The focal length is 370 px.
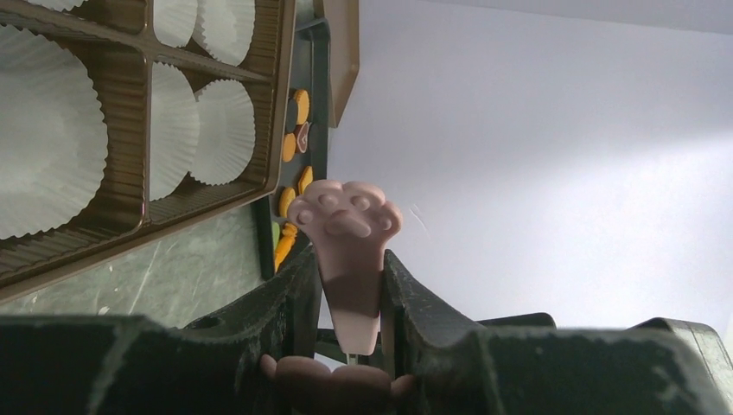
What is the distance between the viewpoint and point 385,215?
10.0 centimetres

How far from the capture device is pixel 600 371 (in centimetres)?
3.2

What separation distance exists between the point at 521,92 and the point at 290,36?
60.3 centimetres

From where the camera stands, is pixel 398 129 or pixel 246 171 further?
pixel 398 129

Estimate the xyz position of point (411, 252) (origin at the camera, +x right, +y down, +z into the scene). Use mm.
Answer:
(97, 90, 786)

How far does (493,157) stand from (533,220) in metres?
0.151

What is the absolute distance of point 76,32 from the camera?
153 millimetres

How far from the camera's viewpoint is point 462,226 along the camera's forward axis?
0.775m

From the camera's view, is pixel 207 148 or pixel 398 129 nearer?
pixel 207 148

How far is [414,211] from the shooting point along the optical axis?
2.586 feet

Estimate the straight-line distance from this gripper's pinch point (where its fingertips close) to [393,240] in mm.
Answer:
647

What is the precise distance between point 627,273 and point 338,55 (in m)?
0.704

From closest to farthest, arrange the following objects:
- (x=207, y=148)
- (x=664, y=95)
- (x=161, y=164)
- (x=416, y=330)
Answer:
1. (x=416, y=330)
2. (x=161, y=164)
3. (x=207, y=148)
4. (x=664, y=95)

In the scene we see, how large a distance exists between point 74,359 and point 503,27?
35.68 inches

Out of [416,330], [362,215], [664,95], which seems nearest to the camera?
[416,330]

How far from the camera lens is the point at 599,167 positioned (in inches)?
29.39

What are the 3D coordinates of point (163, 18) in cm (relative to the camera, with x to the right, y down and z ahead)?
(-12.8, -12.1, 23.4)

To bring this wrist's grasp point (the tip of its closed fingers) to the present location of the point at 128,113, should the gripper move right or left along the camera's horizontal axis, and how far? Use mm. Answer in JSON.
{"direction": "left", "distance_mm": 114}

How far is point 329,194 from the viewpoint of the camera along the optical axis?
9.9cm

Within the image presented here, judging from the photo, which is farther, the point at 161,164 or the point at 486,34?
the point at 486,34

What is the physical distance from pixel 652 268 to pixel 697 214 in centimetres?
13.6

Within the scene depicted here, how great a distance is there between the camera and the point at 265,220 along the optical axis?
1.490 ft

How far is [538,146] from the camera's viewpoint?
763mm

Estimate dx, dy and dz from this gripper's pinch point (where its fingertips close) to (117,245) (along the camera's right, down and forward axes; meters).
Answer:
(-0.116, 0.000, 0.033)

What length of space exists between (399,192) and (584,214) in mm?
375

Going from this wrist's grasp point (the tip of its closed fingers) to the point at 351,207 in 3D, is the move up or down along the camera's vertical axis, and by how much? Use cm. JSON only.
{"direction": "up", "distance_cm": 1.8}

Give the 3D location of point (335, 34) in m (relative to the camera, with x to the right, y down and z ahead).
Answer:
(-0.052, -0.306, 0.647)
